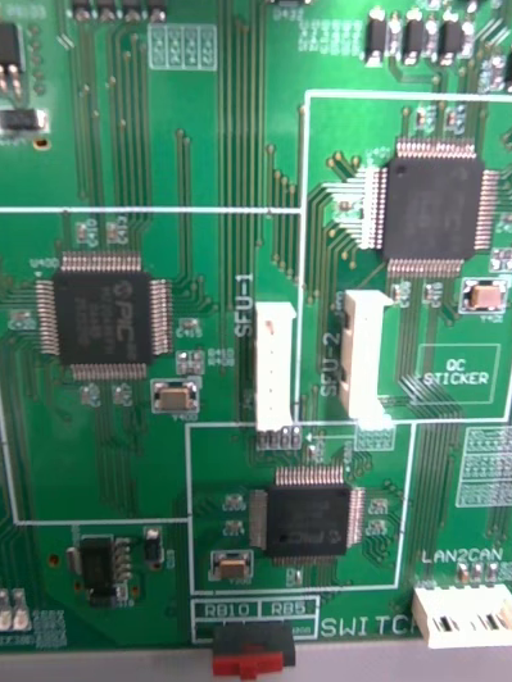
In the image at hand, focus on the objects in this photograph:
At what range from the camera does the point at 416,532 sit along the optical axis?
0.062 meters

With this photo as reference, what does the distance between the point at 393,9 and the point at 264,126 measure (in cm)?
1.6

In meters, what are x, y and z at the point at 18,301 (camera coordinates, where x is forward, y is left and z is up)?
(0.051, 0.024, 0.004)

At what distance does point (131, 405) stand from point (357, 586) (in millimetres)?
37

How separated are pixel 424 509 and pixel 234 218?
4.1 cm

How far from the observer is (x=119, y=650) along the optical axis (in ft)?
0.214

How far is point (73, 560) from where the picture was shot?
0.200 feet

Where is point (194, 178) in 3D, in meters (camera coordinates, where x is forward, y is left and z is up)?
(0.049, 0.006, 0.016)

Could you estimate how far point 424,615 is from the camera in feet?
0.208

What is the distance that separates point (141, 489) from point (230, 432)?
0.041ft

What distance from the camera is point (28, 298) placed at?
5.1 centimetres

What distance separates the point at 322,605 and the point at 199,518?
21 millimetres

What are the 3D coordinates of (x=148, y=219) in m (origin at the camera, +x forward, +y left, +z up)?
(0.050, 0.011, 0.012)

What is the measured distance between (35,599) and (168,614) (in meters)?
0.017

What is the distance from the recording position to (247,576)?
63 mm

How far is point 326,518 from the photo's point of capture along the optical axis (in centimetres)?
6.1

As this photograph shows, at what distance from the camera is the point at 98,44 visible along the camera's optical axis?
0.045 m

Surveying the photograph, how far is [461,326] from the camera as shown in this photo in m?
0.055
